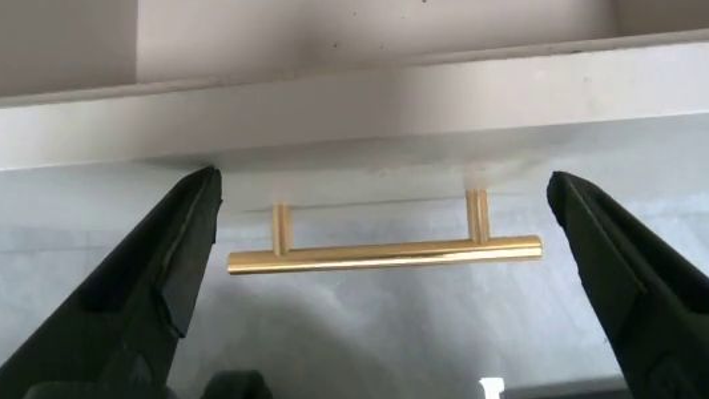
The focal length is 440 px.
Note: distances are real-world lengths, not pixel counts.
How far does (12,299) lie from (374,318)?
641 millimetres

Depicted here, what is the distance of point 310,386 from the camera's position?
64.5 centimetres

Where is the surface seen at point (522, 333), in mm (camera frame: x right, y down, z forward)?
(238, 190, 617)

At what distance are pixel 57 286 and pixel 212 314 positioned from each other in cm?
28.9

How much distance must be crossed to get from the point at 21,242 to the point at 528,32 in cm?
87.7

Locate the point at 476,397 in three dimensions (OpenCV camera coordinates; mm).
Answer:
(173, 280, 617)

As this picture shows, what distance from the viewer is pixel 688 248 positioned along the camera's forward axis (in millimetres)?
602

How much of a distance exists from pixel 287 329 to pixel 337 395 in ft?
0.40

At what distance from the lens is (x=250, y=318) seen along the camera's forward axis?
68.1 centimetres

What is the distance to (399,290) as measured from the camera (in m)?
0.65

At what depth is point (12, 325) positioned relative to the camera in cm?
75.0

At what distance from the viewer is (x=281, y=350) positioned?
0.66 metres

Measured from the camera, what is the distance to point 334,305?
0.66 meters

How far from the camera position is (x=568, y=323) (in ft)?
2.02

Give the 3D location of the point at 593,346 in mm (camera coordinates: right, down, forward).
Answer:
(336, 206, 608)

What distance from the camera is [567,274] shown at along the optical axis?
24.25 inches

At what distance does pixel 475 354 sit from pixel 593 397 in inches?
6.36

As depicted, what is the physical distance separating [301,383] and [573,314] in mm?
407
